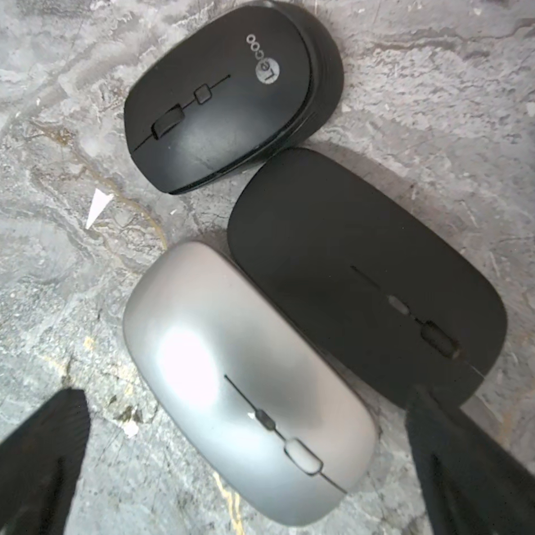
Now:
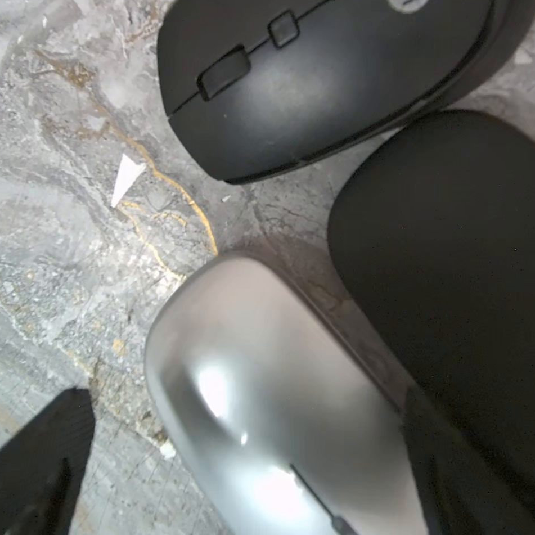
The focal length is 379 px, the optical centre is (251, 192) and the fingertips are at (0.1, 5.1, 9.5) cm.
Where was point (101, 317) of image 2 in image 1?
[75, 320]
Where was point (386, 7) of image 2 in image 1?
[257, 81]
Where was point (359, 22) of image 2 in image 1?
[244, 89]
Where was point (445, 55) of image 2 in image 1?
[291, 105]
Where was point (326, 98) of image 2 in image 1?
[229, 132]
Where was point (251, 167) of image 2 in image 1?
[188, 179]
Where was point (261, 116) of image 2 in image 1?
[192, 146]
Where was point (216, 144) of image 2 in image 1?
[165, 166]
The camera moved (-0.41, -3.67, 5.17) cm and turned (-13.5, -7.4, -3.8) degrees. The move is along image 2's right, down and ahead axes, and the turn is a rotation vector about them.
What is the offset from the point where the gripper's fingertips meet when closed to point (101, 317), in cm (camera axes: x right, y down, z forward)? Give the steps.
In image 1: (75, 320)
Lens distortion: small
Without the rotation = (75, 320) rotated by (13.5, 7.4, 3.8) degrees = (133, 213)
Shift in y = 213 - 317 = -104 px
Pixels from centre = 213 - 192 = 21 px
Depth = (focal length * move down - pixels from centre * move ahead) / shift = (379 * (-3.67) - 21 * 5.17) / (-104) = (-1390.93 - 108.57) / (-104) = -1499.5 / (-104) = 14.4 cm
Right of the camera ~ -5.7 cm
Down from the camera ~ 4.5 cm
Offset = (right, down, depth) - fingertips = (-5.7, 4.5, 14.4) - (0.1, 5.1, 9.5) = (-5.8, -0.6, 4.9) cm
If I closed now, would that point be between the fingertips? no
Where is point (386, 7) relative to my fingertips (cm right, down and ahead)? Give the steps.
In image 1: (257, 81)
Lens distortion: small
Without the rotation = (257, 81) rotated by (13.5, 7.4, 3.8) degrees = (321, -25)
Shift in x = 321 - 386 = -65 px
Pixels from centre = 321 - 251 = 70 px
Depth = (focal length * move right - pixels from centre * move ahead) / shift = (379 * (-0.41) - 70 * 5.17) / (-65) = (-155.39 - 361.9) / (-65) = -517.29 / (-65) = 8.0 cm
Right of the camera ~ 2.9 cm
Down from the camera ~ -3.6 cm
Offset = (right, down, depth) - fingertips = (2.9, -3.6, 8.0) - (0.1, 5.1, 9.5) = (2.8, -8.7, -1.5) cm
If I closed now, would that point be between the fingertips? no
